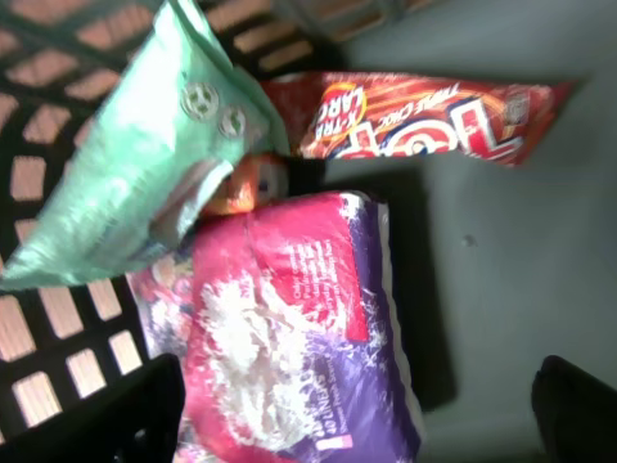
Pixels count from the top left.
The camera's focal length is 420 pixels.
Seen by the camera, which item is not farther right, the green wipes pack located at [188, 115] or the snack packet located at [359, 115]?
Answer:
the green wipes pack
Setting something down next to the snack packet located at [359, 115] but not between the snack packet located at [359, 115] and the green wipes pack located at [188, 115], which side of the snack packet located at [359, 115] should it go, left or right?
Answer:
right
